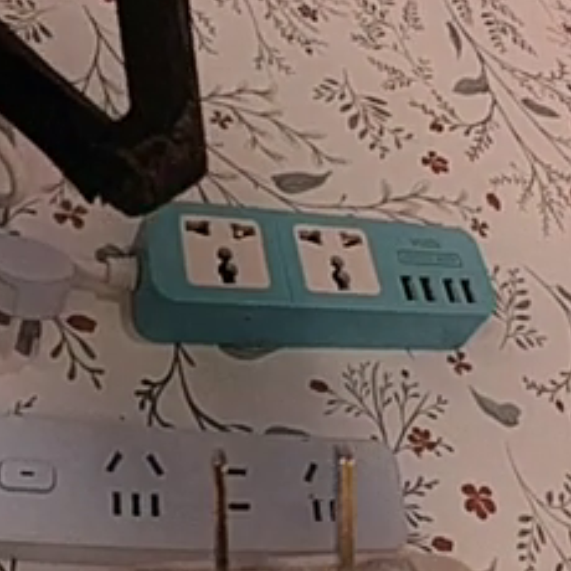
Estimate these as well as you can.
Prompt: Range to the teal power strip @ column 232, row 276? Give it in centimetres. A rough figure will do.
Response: 33

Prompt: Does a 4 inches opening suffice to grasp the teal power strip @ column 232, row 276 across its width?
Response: Yes

